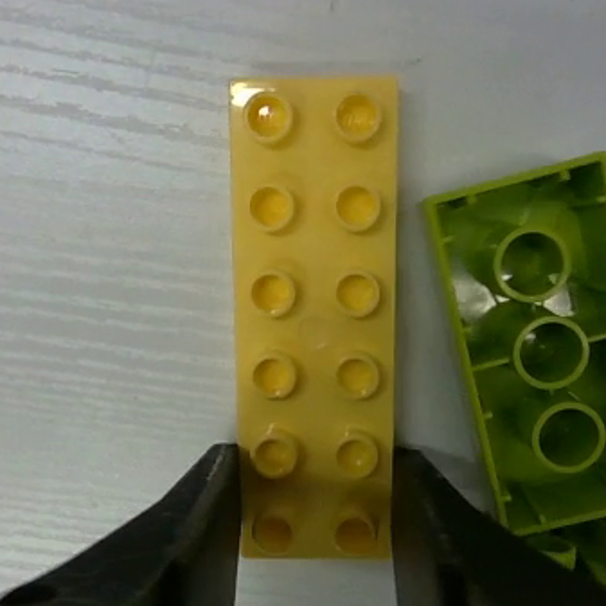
Input: With the yellow lego seen at <311, 137> as the reference, is the lime-green lego seen at <531, 245> to its left or right in the image?
Output: Right.
Input: Would the gripper, opening to 1 centimetre, be wide enough for the yellow lego seen at <311, 137>? True or false?
Output: False.
Input: with the lime-green lego seen at <531, 245> as reference, is the yellow lego seen at <311, 137> up or down in the image
Output: Up.
